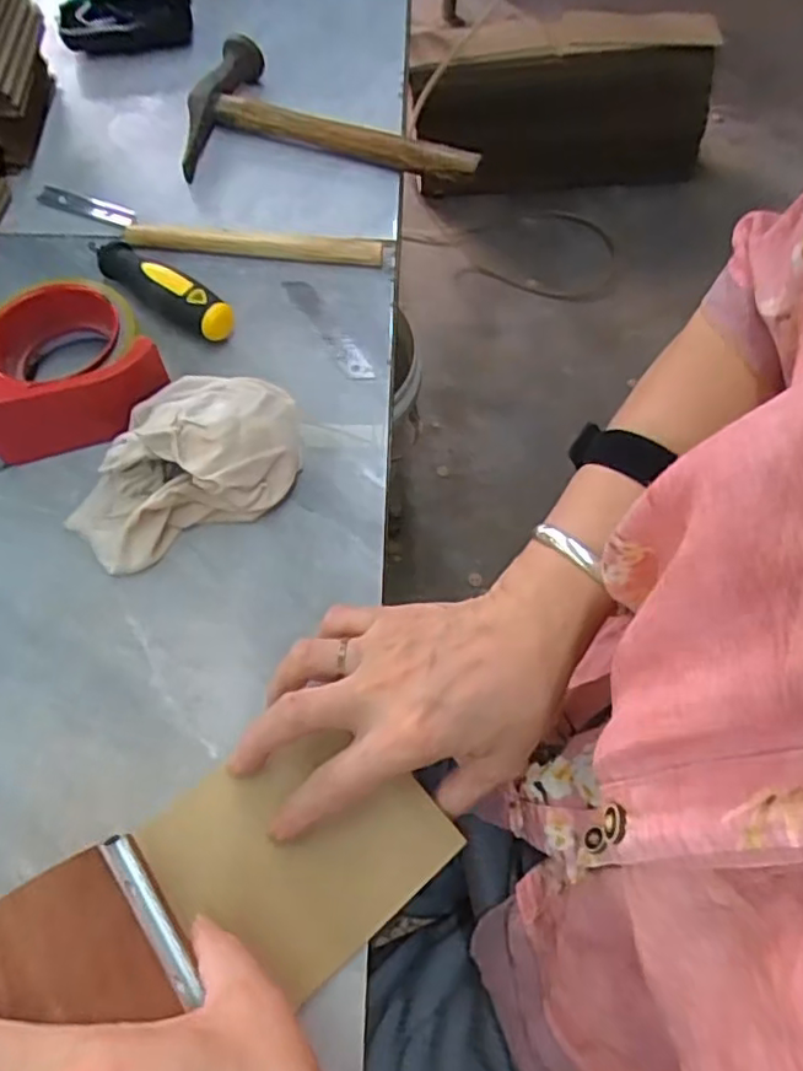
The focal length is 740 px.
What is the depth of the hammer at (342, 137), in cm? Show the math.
Edges: (182, 164), (482, 156)
Actual span across the line of sight ~ 24.1 cm
Span in the image = sqrt((482 - 182)**2 + (164 - 156)**2) = 300 px
Distance = focal length * actual span / span in the image = 740 * 24.1 / 300 = 59.4 cm
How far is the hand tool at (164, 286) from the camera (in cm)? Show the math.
Edges: (98, 248), (232, 334)
Actual span across the line of sight ~ 10.8 cm
Span in the image = sqrt((232 - 98)**2 + (334 - 248)**2) = 159 px
Distance = focal length * actual span / span in the image = 740 * 10.8 / 159 = 50.3 cm
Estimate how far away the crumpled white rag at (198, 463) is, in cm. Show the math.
Edges: (64, 525), (299, 419)
Actual span across the line of sight ~ 15.1 cm
Span in the image = sqrt((299 - 64)**2 + (525 - 419)**2) = 258 px
Distance = focal length * actual span / span in the image = 740 * 15.1 / 258 = 43.3 cm
